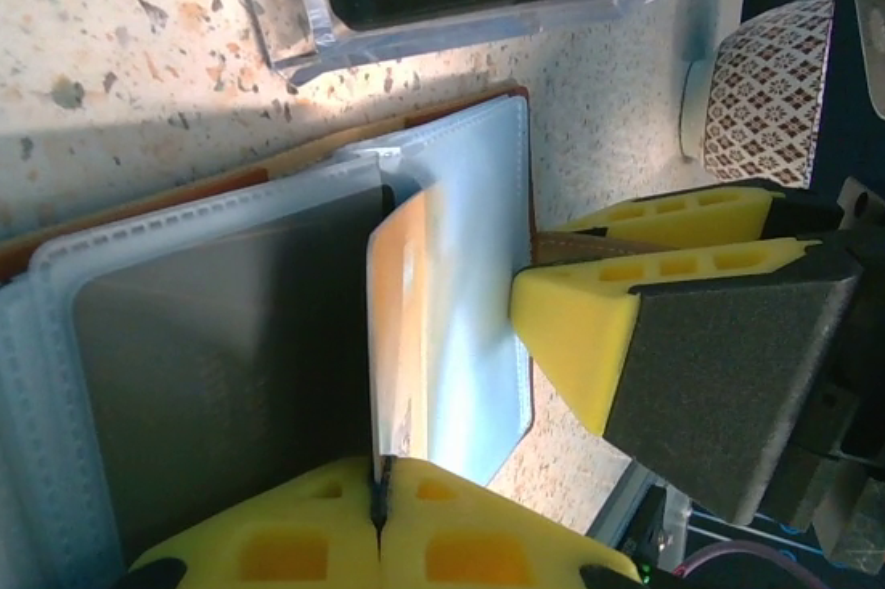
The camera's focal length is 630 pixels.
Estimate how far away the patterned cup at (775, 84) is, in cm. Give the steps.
True span: about 6.9 cm
Opposite edges: (688, 75), (824, 90)
Apparent span = sqrt((824 - 688)^2 + (90 - 75)^2) = 137 px
Depth = focal length * true span / apparent span = 630 * 6.9 / 137 = 31.7 cm
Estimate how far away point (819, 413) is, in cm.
12.4
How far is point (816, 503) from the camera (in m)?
0.130
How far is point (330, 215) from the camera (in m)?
0.097
